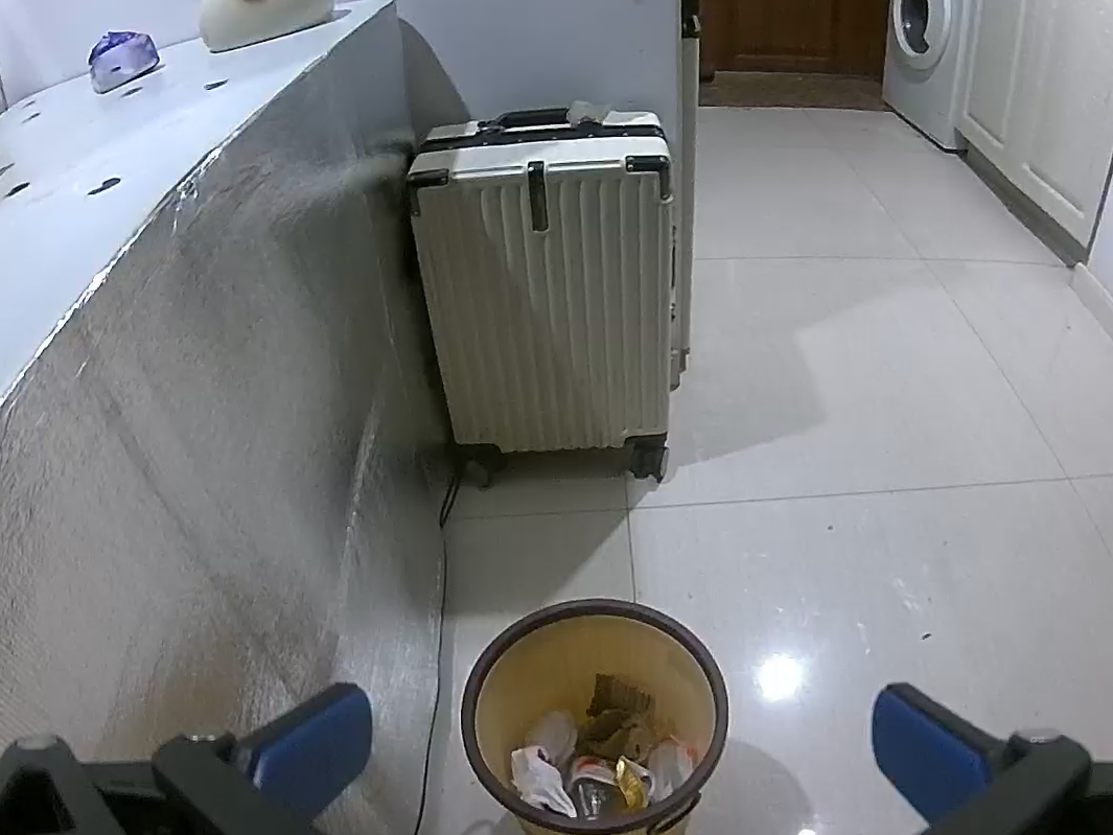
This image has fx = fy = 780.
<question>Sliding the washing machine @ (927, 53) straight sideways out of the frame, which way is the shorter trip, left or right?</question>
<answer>right</answer>
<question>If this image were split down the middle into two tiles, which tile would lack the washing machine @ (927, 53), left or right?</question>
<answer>left</answer>
